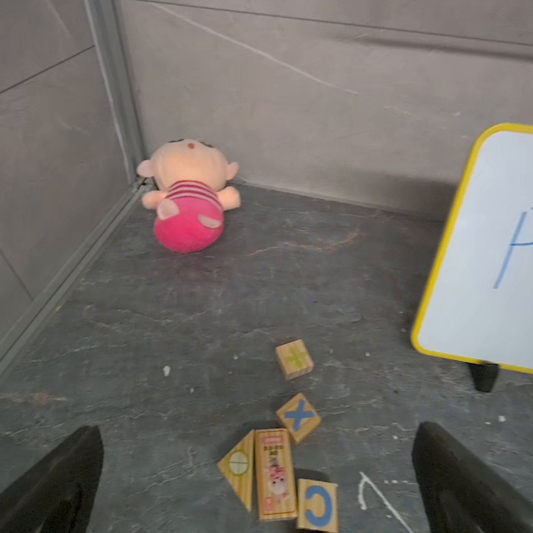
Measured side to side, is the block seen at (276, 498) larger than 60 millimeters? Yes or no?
no
